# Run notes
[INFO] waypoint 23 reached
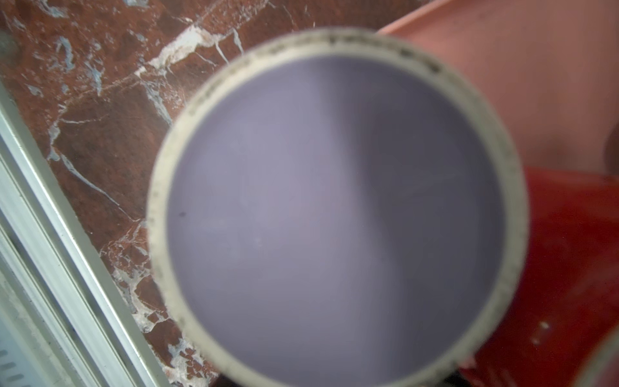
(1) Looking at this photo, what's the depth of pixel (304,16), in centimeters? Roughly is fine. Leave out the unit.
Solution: 11
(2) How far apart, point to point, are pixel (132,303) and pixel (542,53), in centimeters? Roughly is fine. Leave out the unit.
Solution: 28
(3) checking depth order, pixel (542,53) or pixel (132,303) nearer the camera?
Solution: pixel (542,53)
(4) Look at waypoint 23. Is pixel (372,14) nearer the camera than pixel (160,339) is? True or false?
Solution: True
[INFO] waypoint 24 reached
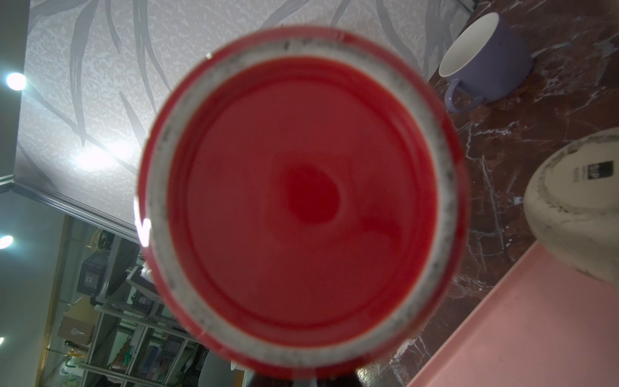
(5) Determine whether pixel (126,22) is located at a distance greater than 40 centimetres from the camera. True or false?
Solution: True
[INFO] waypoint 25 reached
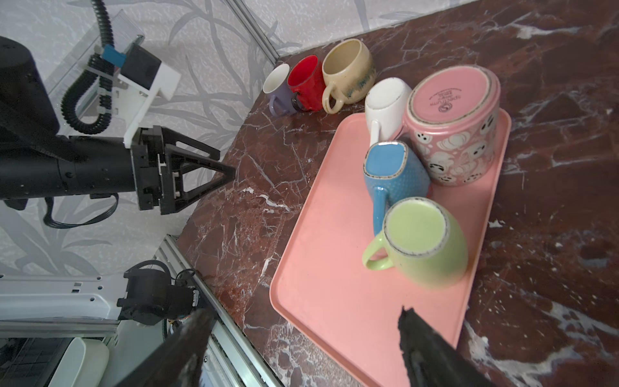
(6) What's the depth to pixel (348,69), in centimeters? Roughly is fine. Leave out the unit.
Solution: 40
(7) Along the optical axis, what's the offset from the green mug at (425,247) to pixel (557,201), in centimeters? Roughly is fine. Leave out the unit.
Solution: 4
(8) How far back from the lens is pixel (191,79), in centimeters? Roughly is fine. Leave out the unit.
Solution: 69
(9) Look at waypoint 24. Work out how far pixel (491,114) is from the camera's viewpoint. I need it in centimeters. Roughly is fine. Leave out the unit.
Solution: 34
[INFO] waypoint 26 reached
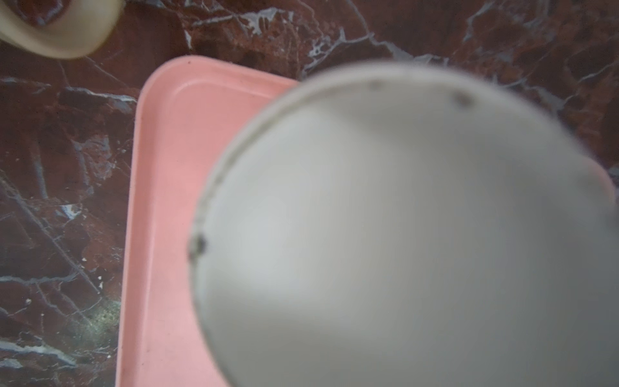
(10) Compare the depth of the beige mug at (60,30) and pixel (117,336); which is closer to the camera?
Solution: beige mug at (60,30)
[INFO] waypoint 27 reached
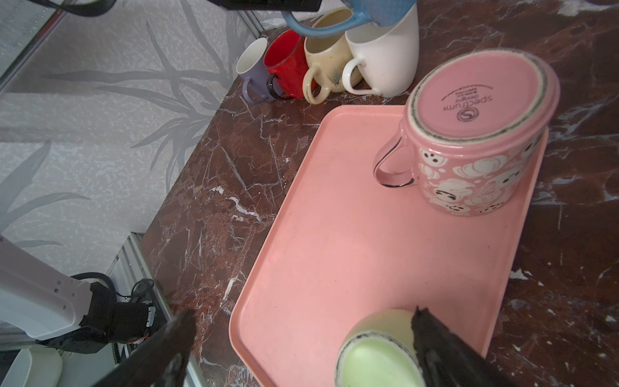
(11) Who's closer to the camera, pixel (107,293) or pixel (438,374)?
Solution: pixel (438,374)
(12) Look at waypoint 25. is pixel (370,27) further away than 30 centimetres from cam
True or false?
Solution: True
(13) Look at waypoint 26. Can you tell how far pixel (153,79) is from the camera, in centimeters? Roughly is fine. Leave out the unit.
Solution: 11
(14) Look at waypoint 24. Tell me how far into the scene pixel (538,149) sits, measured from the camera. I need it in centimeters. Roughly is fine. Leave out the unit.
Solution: 26
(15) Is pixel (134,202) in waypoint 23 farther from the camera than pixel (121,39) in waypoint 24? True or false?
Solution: False
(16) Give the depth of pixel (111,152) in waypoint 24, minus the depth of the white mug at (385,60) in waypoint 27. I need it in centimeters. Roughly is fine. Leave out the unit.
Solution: 39
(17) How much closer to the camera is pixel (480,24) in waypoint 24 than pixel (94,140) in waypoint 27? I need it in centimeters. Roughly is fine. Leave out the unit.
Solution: 22
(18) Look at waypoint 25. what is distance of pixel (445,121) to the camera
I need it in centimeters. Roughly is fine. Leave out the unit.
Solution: 22
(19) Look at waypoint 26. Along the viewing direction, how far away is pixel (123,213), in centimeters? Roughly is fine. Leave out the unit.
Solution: 15
